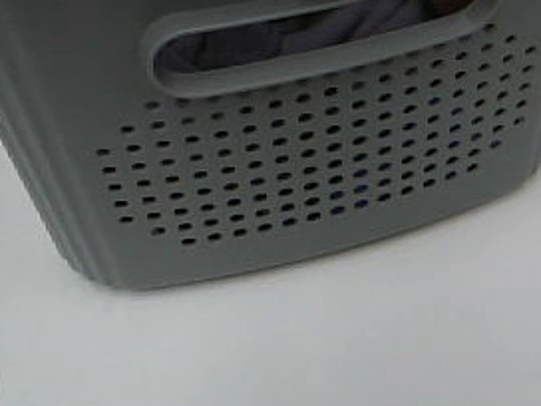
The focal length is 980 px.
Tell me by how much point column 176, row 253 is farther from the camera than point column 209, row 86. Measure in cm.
7.8
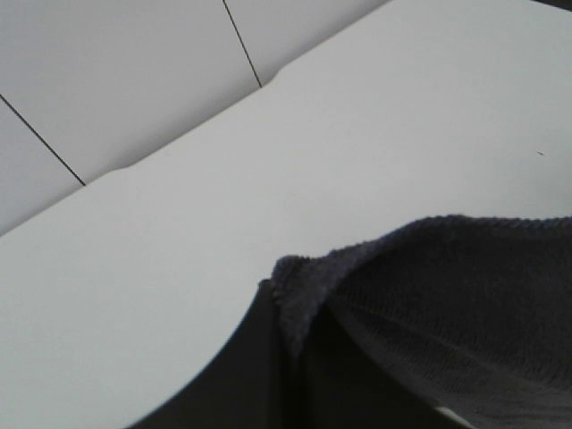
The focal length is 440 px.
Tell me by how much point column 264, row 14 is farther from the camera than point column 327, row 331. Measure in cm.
76.2
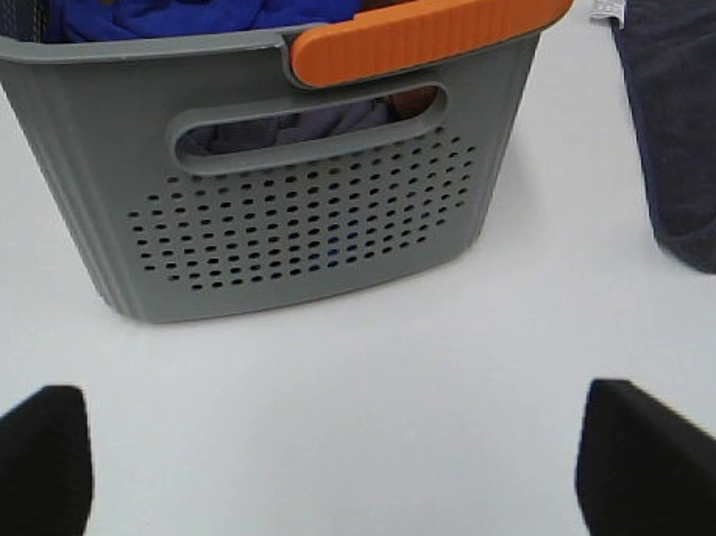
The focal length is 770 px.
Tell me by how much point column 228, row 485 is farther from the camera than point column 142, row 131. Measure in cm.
6.9
